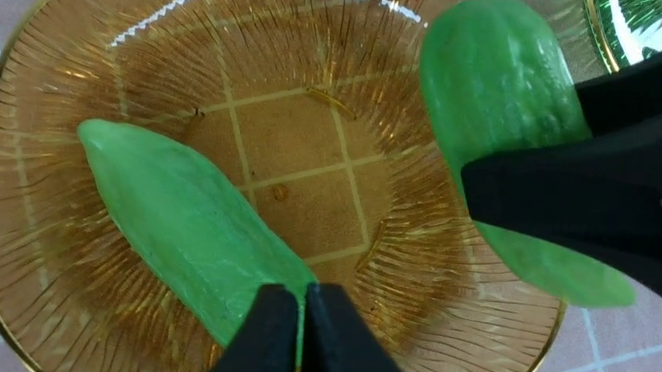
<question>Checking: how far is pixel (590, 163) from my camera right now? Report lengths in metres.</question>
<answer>Around 0.200 m.</answer>
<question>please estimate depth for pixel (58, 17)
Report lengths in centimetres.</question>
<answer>Around 27.0 cm.</answer>
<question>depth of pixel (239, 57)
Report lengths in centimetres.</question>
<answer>Around 31.3 cm.</answer>
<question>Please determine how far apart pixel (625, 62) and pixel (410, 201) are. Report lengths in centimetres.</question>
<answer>Around 12.9 cm.</answer>
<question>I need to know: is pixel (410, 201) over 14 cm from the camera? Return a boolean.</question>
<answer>True</answer>
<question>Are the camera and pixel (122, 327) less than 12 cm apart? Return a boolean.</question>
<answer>False</answer>
